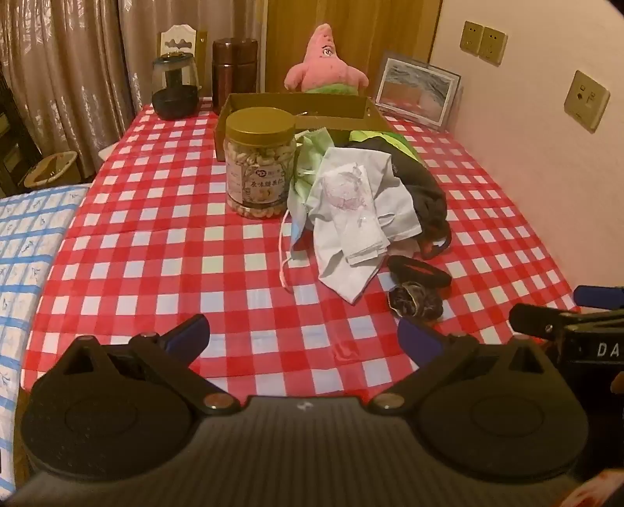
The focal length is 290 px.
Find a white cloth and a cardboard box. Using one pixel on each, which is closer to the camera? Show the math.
White cloth: at (397, 218), depth: about 35.3 cm
Cardboard box: at (341, 113), depth: about 66.2 cm
Compare the depths: 35.3 < 66.2
Answer: white cloth
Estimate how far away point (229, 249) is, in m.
0.373
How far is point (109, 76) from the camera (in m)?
1.165
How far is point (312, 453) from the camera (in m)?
0.043
